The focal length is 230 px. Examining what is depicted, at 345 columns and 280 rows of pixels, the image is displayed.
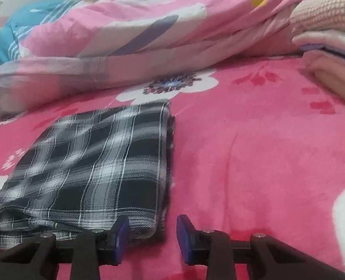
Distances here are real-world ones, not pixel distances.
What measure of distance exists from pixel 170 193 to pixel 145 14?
0.539 m

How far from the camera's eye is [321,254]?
13.3cm

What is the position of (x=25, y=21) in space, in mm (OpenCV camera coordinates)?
(-549, -484, 693)

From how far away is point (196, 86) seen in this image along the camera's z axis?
52.6cm

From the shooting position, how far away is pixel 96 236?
8.9 cm

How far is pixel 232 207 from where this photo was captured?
0.195 metres

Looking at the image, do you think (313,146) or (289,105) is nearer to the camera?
(313,146)

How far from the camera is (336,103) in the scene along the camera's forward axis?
361 mm

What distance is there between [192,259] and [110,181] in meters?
0.126

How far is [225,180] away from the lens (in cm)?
22.6

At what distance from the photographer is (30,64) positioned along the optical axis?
1.898 feet

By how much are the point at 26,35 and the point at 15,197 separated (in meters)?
0.652

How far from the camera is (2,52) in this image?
2.101 feet

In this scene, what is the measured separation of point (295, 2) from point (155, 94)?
55.9 cm

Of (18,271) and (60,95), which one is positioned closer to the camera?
(18,271)

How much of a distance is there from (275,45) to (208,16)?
0.246 meters

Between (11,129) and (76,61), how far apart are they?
0.880 feet

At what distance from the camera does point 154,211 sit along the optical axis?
17.1 cm

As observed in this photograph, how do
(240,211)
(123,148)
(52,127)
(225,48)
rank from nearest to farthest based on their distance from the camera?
(240,211) < (123,148) < (52,127) < (225,48)

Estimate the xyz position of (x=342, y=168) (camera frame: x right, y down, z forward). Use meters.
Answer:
(0.186, 0.025, 0.203)

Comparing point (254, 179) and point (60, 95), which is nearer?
point (254, 179)

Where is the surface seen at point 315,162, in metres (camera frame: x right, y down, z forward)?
(0.158, 0.020, 0.222)

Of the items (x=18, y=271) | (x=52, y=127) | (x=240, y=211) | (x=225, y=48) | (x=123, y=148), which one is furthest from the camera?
(x=225, y=48)
